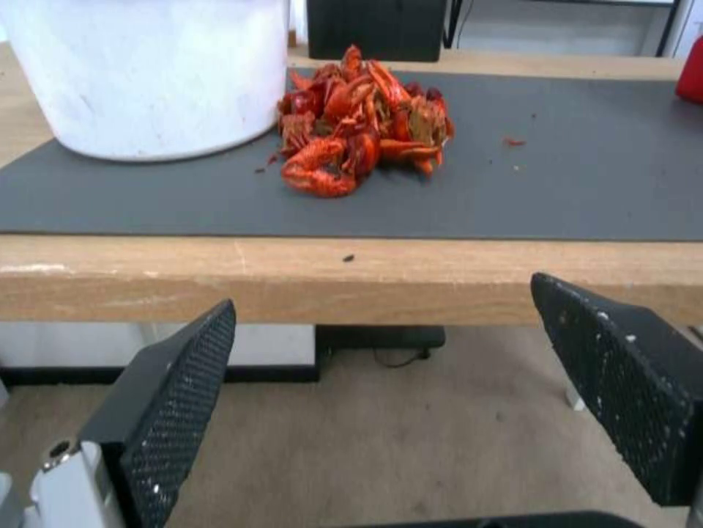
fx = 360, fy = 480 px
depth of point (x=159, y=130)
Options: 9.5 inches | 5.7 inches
9.5 inches
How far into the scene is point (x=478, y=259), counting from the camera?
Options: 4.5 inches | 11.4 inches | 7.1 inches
7.1 inches
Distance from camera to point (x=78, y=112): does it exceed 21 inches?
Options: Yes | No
No
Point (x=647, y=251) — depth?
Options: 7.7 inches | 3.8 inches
7.7 inches
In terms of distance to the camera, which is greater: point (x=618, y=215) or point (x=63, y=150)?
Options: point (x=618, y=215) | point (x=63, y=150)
point (x=63, y=150)
